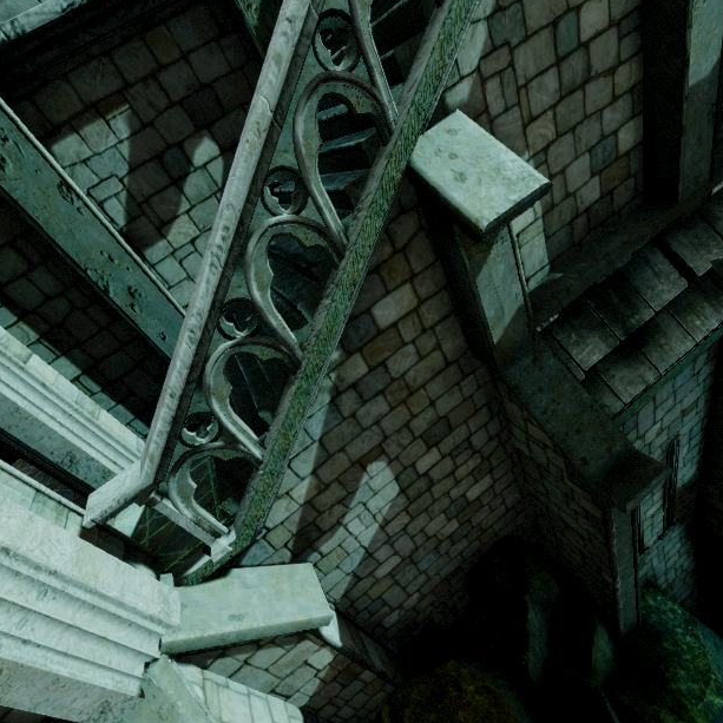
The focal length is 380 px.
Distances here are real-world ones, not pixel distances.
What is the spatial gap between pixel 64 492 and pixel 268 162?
9.18 m

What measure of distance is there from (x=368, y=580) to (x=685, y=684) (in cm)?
702

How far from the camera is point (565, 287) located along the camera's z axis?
15.0 ft

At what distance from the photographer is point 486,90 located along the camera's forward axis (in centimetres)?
359

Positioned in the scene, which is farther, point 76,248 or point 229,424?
point 76,248

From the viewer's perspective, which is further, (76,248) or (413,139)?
(76,248)

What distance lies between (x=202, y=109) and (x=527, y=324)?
15.6 feet

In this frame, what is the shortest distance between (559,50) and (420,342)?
3.15 meters

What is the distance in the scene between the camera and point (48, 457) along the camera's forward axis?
4.52 meters

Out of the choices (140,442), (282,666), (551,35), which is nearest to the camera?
(551,35)

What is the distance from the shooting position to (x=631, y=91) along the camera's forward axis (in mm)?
4348

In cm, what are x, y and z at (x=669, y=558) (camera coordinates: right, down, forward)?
(695, 446, 860)

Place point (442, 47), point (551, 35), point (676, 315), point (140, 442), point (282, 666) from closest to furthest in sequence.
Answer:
point (442, 47), point (551, 35), point (282, 666), point (676, 315), point (140, 442)

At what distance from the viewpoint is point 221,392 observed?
3.45 meters

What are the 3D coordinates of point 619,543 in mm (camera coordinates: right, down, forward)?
(3607, 2542, 5308)

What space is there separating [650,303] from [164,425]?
5.64m

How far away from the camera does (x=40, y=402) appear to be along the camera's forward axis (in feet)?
14.4

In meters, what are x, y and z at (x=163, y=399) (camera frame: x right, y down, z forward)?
(-1.70, 0.33, 3.20)

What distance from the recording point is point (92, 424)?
480cm

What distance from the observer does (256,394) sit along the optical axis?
4.13m

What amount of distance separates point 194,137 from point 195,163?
29 cm

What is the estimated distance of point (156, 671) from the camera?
127 inches

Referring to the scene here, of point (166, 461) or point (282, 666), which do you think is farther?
point (282, 666)
